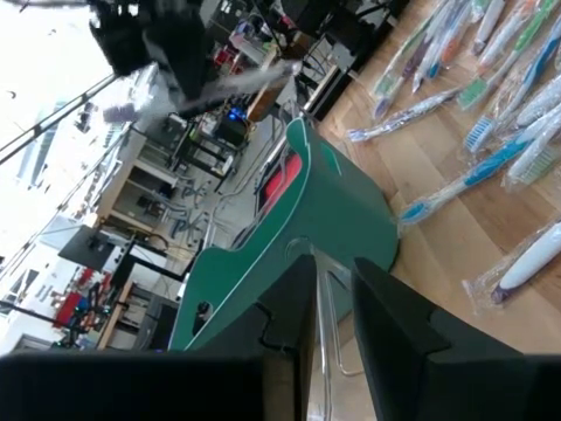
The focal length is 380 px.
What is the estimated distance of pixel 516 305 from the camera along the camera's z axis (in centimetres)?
21.9

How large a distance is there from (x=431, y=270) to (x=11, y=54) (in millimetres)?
4263

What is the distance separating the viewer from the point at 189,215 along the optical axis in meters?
4.389

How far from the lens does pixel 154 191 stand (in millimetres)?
4244

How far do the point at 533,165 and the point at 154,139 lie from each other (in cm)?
434.9

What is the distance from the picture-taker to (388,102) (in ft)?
1.702

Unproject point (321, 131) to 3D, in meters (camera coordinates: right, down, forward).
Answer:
(0.080, -0.150, 0.721)

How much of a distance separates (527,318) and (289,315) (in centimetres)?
20.4

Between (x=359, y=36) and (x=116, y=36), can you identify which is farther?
(x=359, y=36)

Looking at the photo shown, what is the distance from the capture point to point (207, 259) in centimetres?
52.0

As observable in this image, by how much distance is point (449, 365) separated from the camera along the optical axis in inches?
1.98

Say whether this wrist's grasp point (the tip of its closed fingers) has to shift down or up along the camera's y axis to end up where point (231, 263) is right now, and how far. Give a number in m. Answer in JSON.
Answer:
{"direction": "down", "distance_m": 0.054}

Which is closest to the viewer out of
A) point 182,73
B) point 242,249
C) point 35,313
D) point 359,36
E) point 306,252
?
point 306,252

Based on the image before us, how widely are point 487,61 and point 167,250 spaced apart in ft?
13.504

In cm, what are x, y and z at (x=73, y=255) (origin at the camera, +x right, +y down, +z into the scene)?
(-185.0, 40.3, 347.1)

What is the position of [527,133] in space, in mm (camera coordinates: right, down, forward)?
(180, -56, 263)

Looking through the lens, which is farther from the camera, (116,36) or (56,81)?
(56,81)

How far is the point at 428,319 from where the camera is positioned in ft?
0.219

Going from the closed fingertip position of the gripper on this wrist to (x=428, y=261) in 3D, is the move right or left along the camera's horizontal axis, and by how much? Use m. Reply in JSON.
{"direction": "right", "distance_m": 0.105}

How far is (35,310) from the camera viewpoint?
3.409 metres

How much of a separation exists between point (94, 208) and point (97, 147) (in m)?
0.655

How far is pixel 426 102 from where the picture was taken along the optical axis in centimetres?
42.2

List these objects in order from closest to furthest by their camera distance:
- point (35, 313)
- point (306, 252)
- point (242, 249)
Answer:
1. point (306, 252)
2. point (242, 249)
3. point (35, 313)

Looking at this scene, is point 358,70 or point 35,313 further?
point 35,313

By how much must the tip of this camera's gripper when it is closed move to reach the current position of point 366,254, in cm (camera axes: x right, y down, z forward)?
(5.8, 1.8, 21.4)

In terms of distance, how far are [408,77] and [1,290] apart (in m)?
3.938

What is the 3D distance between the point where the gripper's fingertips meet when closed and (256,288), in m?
0.219
